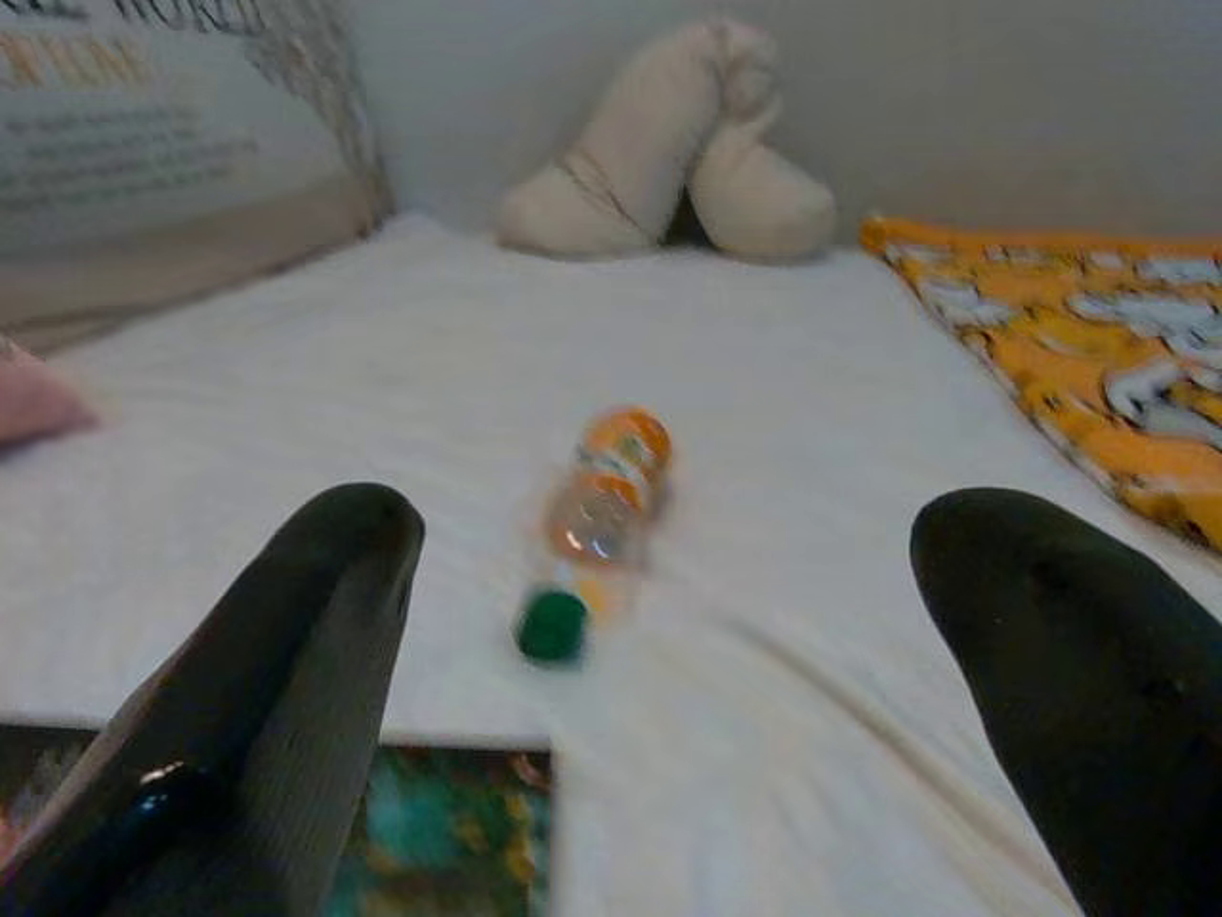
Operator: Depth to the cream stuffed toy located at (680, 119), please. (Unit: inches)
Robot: 41.3 inches
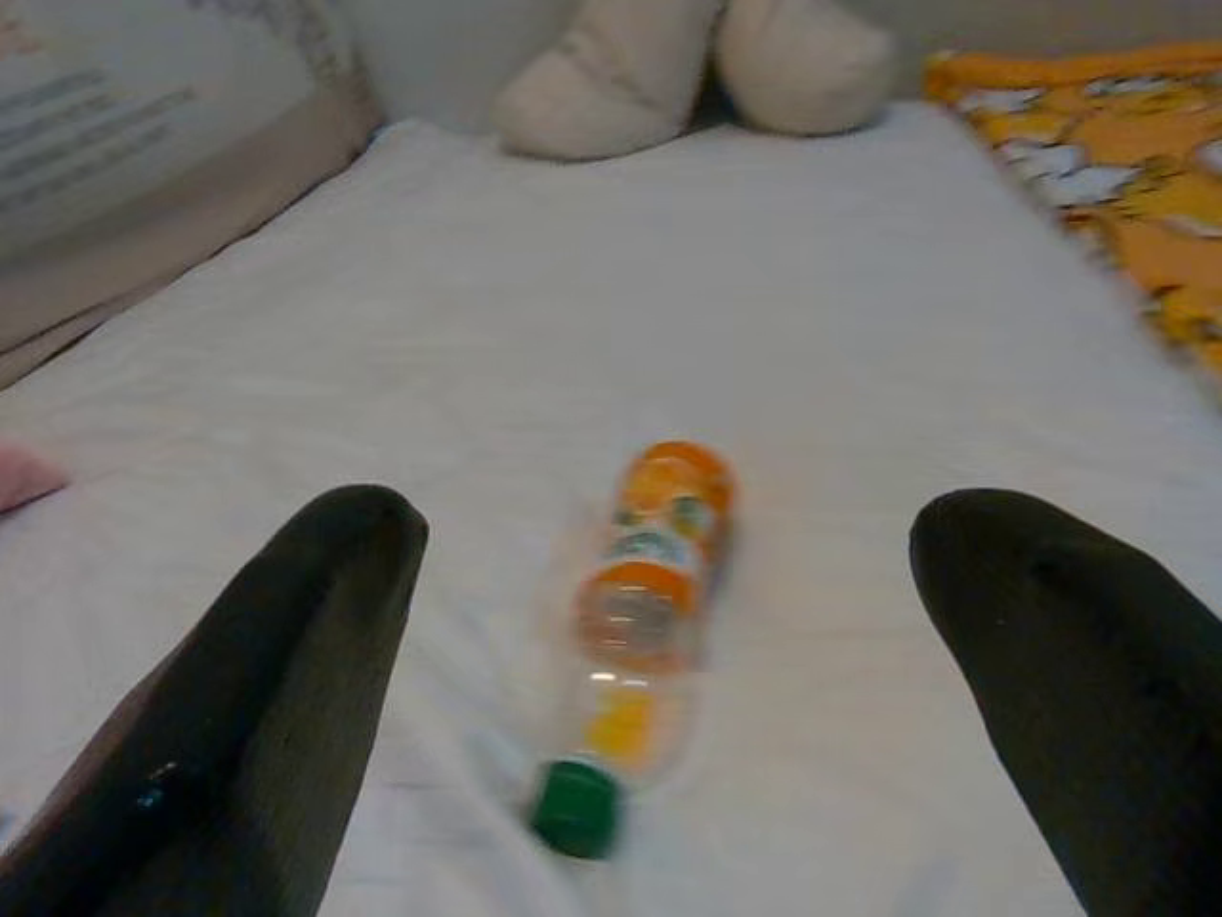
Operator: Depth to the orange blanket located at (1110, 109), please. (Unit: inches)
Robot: 31.9 inches
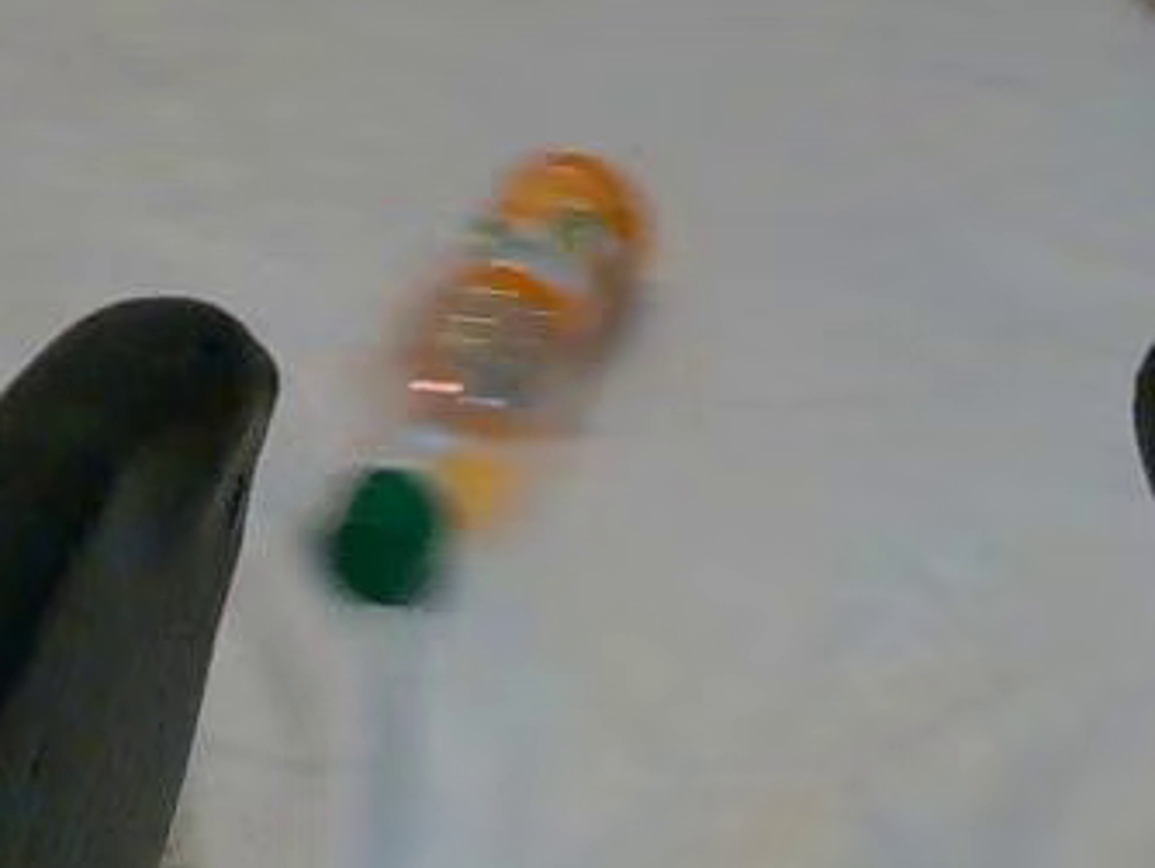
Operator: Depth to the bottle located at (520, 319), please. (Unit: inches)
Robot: 16.6 inches
